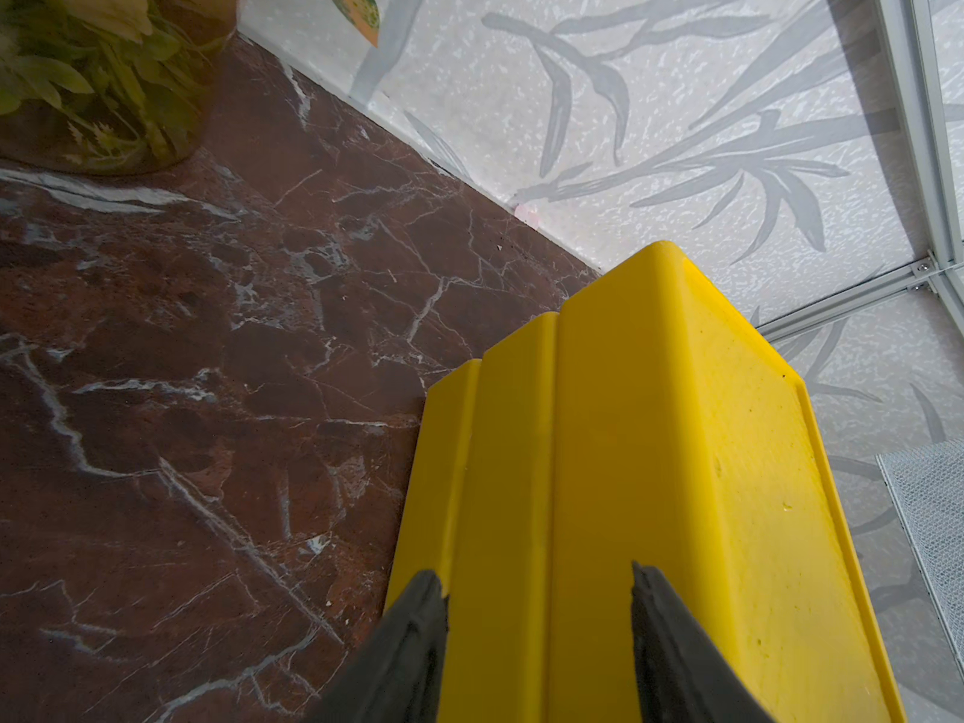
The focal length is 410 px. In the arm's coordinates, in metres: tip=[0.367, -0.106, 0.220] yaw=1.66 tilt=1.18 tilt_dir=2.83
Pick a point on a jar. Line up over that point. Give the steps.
Jar: pixel (88, 79)
Where the gripper would land: (279, 612)
Error right in the image ~ -0.165 m
Error up in the image ~ 0.208 m
Image right, in the arm's axes = (cos(yaw), sin(yaw)) = (cos(1.66), sin(1.66)) = (-0.089, 0.996)
Image up, in the arm's axes = (-sin(yaw), cos(yaw)) = (-0.996, -0.089)
Move = error right * image right + error up * image up = -0.165 * (-0.089, 0.996) + 0.208 * (-0.996, -0.089) = (-0.192, -0.183) m
New position = tip + move = (0.367, -0.106) + (-0.192, -0.183) = (0.175, -0.289) m
Distance to move = sqrt((-0.192)**2 + (-0.183)**2) = 0.265 m
Lined up already (within 0.02 m)? 0.265 >= 0.02, so no
